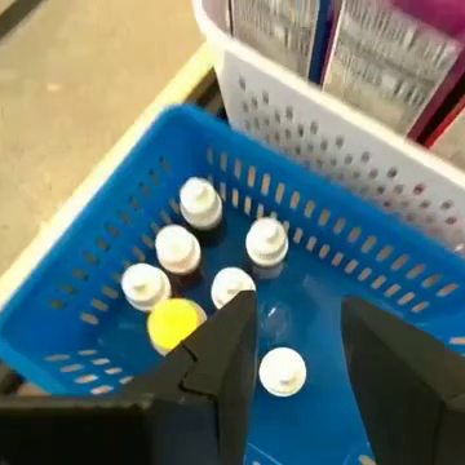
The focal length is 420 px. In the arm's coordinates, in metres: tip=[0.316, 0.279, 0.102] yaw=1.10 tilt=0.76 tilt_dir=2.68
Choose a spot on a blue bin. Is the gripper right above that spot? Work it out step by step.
Blue bin: at (103, 279)
Where the gripper would land: (291, 343)
Error right in the picture ≈ -0.077 m
Error up in the picture ≈ 0.027 m
Picture right, in the arm's axes = (cos(yaw), sin(yaw)) = (cos(1.10), sin(1.10)) = (0.454, 0.891)
Picture up, in the arm's axes = (-sin(yaw), cos(yaw)) = (-0.891, 0.454)
Move = error right * picture right + error up * picture up = -0.077 * (0.454, 0.891) + 0.027 * (-0.891, 0.454) = (-0.059, -0.056) m
Goal = tip + move = (0.316, 0.279) + (-0.059, -0.056) = (0.257, 0.223) m
Length of the move = sqrt((-0.059)^2 + (-0.056)^2) = 0.081 m
Lined up (within 0.02 m)? 0.081 >= 0.02, so no
